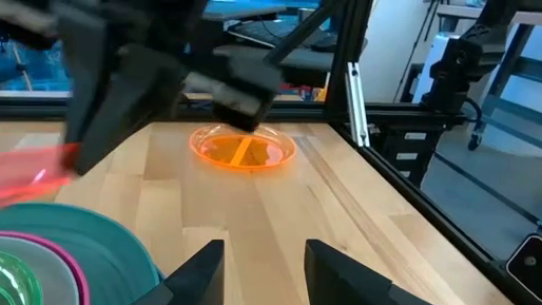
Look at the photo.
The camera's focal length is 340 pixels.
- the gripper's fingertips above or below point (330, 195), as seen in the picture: below
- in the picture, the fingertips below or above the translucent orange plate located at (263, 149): below
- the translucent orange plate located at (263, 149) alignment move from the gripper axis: right by 4 cm, down by 6 cm
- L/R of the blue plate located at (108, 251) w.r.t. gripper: left
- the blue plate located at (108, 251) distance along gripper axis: 15 cm
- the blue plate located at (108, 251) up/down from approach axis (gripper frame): down by 8 cm
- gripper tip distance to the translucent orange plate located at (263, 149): 43 cm
